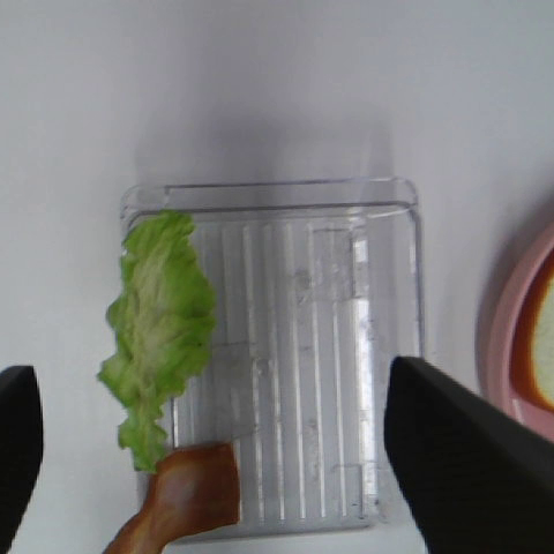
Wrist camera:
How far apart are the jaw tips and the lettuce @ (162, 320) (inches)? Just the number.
6.0

